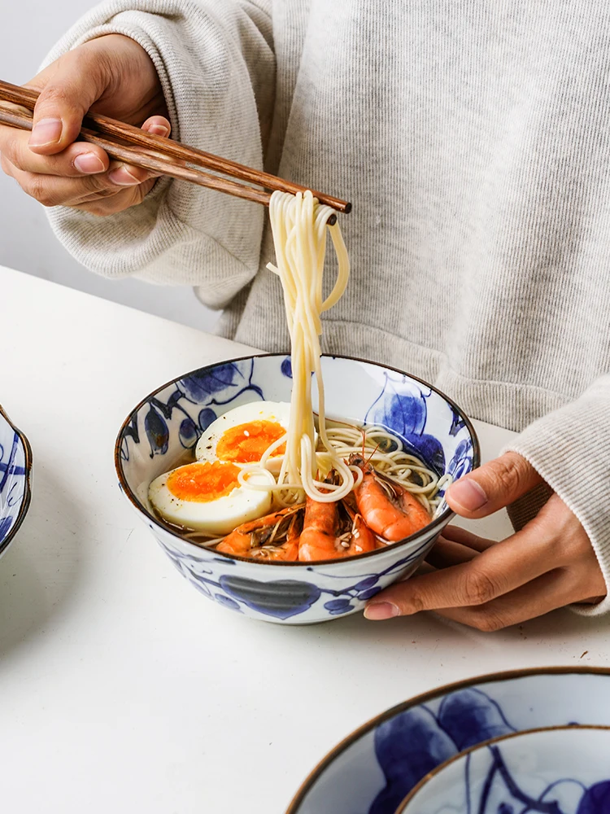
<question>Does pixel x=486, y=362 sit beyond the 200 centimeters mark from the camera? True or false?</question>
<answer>False</answer>
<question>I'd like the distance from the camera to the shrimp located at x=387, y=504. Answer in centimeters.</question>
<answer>49.2 centimeters</answer>
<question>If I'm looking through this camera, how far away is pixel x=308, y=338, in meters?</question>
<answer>0.516 meters</answer>
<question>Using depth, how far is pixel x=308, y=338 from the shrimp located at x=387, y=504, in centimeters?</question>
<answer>8.3 centimeters</answer>
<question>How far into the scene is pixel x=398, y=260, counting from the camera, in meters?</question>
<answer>0.678 meters</answer>
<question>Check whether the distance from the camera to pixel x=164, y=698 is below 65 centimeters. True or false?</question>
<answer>True</answer>
